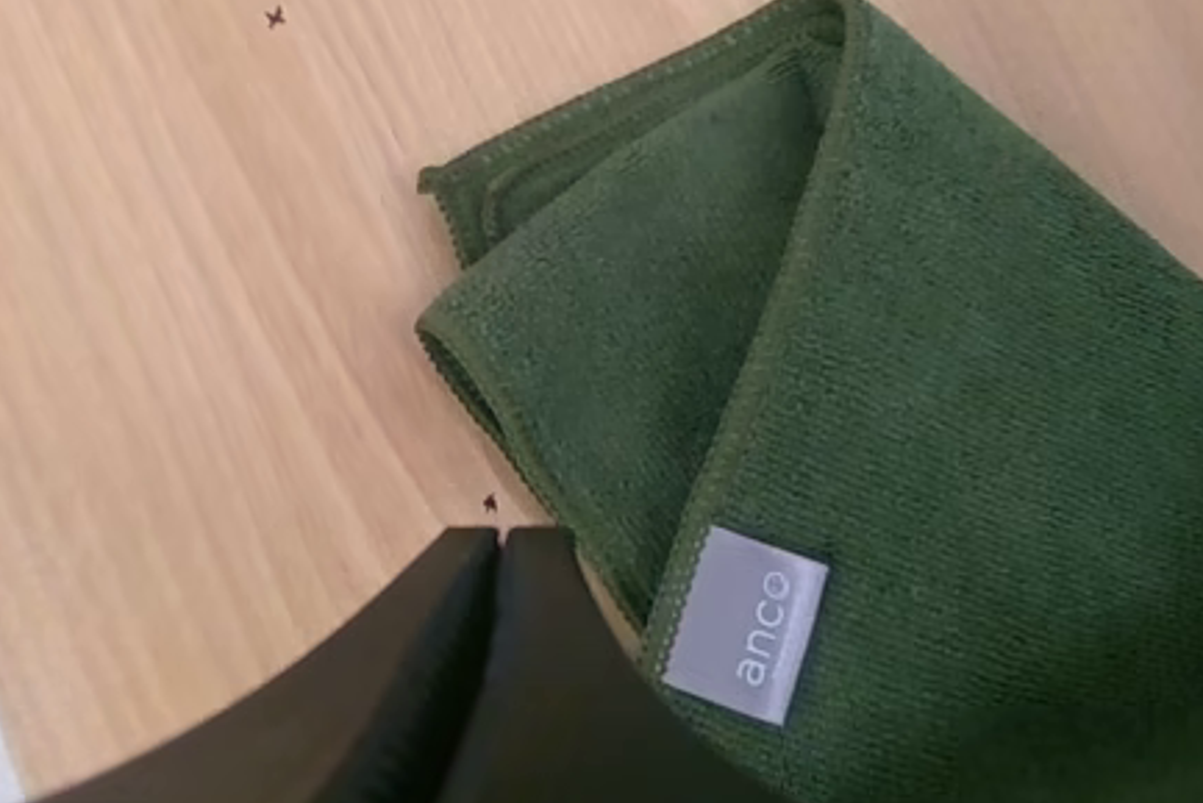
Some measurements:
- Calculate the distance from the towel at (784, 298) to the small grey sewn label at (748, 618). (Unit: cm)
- Going straight from the towel at (784, 298) to the small grey sewn label at (748, 618) covers 6.5 centimeters.
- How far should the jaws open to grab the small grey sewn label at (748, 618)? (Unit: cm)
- The width of the small grey sewn label at (748, 618) is 2.7 centimeters.
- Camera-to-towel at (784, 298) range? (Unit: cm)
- The image puts the towel at (784, 298) at a depth of 22.6 centimeters.
